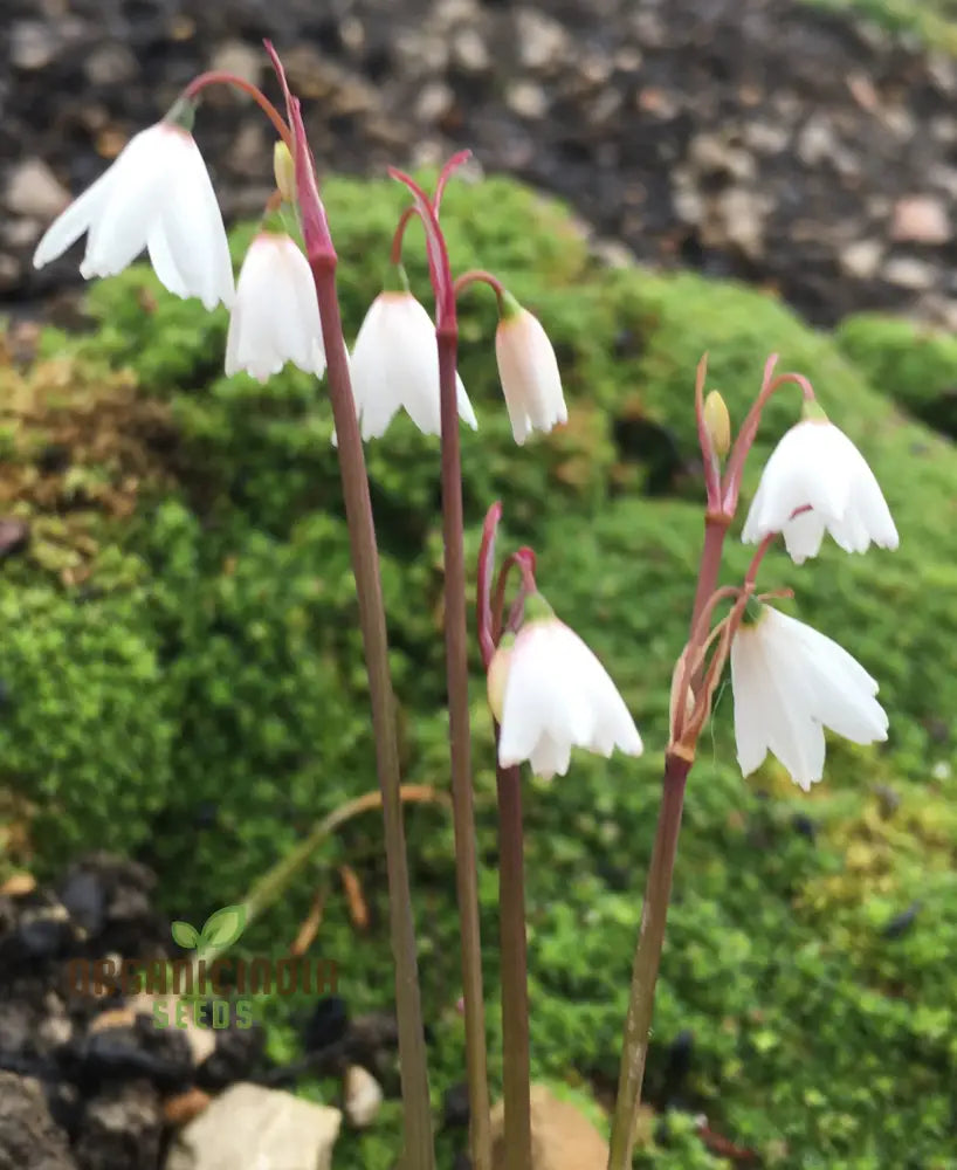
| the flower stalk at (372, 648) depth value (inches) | 5.0 |
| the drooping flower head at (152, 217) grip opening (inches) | 0.5 |
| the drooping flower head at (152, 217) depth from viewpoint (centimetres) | 11.8 |
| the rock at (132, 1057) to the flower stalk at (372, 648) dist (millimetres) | 46 |
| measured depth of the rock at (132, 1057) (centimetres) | 14.4 |
